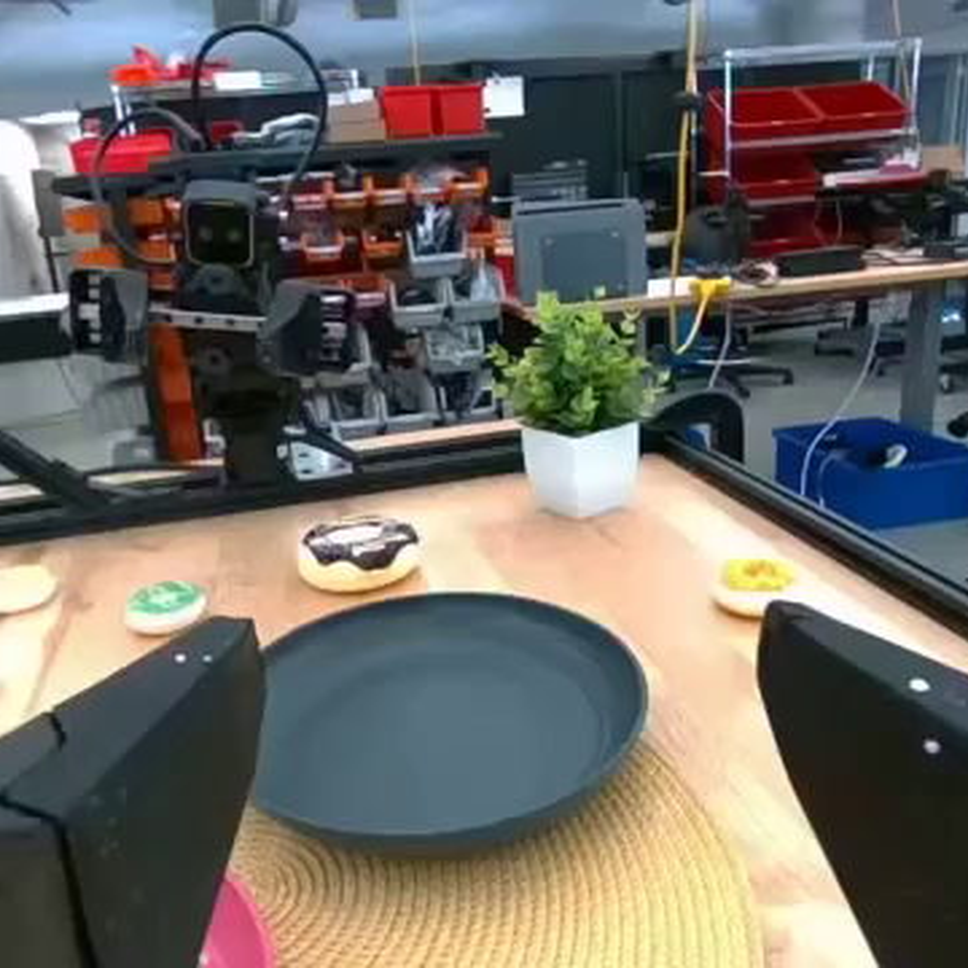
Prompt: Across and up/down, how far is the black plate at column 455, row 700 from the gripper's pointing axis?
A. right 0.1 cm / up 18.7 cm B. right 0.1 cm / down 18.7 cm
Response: B.

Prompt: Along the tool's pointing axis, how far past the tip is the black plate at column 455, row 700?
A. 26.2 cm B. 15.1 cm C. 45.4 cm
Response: A.

